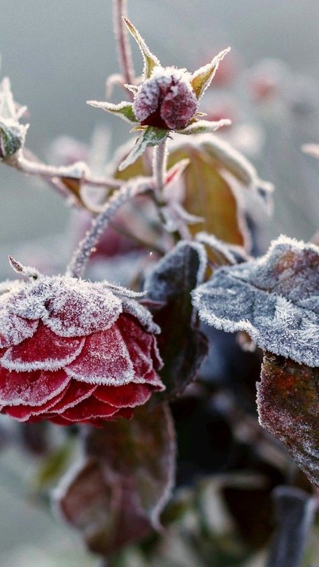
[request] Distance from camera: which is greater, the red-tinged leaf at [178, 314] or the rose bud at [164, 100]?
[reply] The red-tinged leaf.
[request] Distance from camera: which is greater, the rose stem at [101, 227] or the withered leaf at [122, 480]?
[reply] The withered leaf.
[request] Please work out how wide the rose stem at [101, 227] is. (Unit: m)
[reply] 0.005 meters.
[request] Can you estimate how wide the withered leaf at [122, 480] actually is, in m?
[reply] 0.035 meters.
